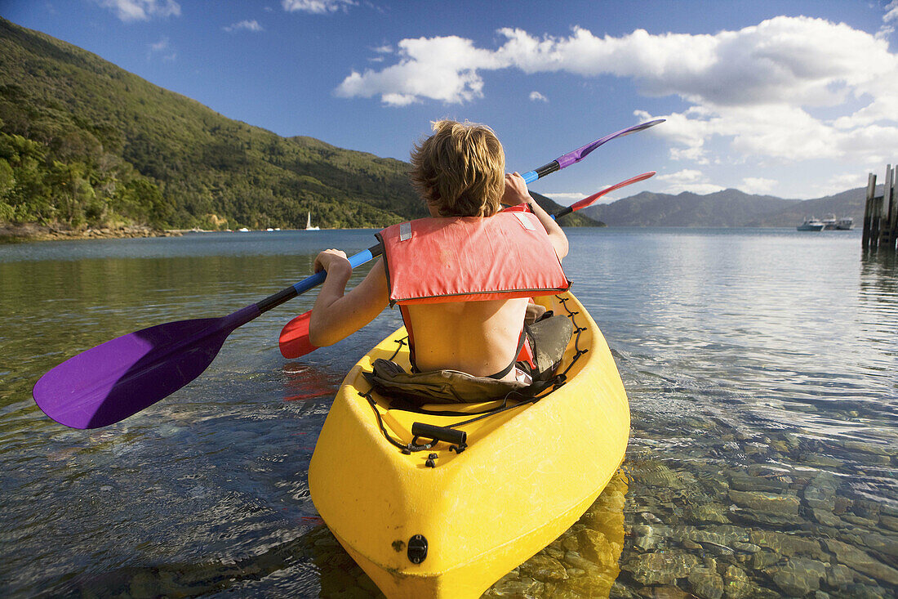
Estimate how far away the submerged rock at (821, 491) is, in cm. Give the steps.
Edges: (821, 472), (821, 509)
Actual size: about 23.6 cm
Size in pixels = 509 - 472 = 37 px
Focal length: about 480 px
Depth = focal length * actual size / size in pixels = 480 * 23.6 / 37 = 306.2 cm
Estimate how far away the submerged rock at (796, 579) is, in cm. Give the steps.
Edges: (766, 572), (826, 572)
Actual size: about 28.6 cm
Size in pixels = 826 - 766 = 60 px
Depth = focal length * actual size / size in pixels = 480 * 28.6 / 60 = 228.8 cm
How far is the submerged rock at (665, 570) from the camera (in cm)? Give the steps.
Edges: (622, 567), (698, 564)
Actual size: about 37.8 cm
Size in pixels = sqrt((698 - 622)^2 + (567 - 564)^2) = 76 px
Depth = focal length * actual size / size in pixels = 480 * 37.8 / 76 = 238.7 cm
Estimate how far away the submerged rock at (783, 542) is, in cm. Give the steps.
Edges: (750, 537), (826, 553)
Actual size: about 41.4 cm
Size in pixels = sqrt((826 - 750)^2 + (553 - 537)^2) = 78 px
Depth = focal length * actual size / size in pixels = 480 * 41.4 / 78 = 254.8 cm
